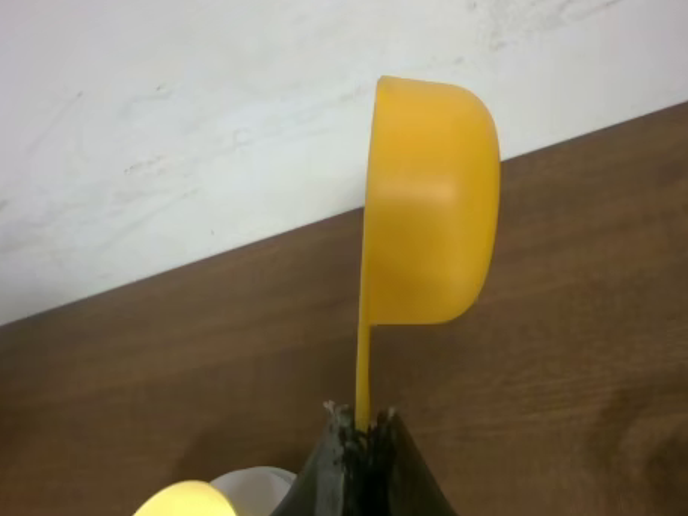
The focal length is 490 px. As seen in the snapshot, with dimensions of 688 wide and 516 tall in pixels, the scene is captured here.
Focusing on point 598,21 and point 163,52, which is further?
point 163,52

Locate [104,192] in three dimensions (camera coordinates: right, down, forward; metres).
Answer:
(-0.251, -0.069, 0.529)

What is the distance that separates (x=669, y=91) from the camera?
384mm

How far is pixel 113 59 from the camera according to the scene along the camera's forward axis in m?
0.40

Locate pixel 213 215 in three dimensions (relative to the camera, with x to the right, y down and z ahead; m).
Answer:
(-0.142, -0.047, 0.547)

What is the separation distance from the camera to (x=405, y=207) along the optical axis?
10.0cm

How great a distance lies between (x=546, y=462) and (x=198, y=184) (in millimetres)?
402

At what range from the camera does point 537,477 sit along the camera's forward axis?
299 mm

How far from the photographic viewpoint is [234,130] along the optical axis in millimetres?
451

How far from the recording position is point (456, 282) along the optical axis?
10.6 cm

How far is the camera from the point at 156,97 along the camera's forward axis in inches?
16.79

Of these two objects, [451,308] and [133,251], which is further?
[133,251]

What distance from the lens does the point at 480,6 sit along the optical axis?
34.3 centimetres

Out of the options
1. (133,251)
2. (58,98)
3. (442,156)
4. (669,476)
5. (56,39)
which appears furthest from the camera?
(133,251)

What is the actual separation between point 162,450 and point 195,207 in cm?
24.6

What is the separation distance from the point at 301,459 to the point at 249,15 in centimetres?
34.1

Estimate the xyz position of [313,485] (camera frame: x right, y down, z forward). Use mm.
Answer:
(-4, 29, 64)

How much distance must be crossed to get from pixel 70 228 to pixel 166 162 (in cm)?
18.2

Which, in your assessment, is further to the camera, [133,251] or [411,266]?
[133,251]

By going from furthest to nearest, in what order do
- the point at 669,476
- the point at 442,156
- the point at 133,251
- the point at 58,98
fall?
the point at 133,251, the point at 58,98, the point at 669,476, the point at 442,156

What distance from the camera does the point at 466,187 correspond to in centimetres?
10.1

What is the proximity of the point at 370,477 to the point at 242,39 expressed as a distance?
0.37m
